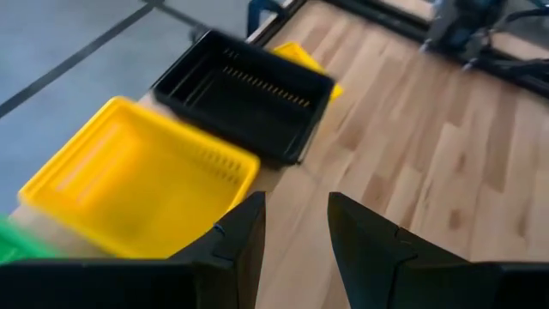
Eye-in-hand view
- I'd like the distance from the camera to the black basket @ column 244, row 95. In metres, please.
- 0.346 m
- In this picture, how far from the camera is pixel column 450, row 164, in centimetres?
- 52.3 cm
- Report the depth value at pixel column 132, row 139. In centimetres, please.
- 29.3 cm
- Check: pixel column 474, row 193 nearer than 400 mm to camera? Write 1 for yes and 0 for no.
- 0
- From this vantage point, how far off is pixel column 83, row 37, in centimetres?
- 176.0 cm
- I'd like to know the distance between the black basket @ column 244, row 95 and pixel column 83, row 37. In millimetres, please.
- 1977 mm
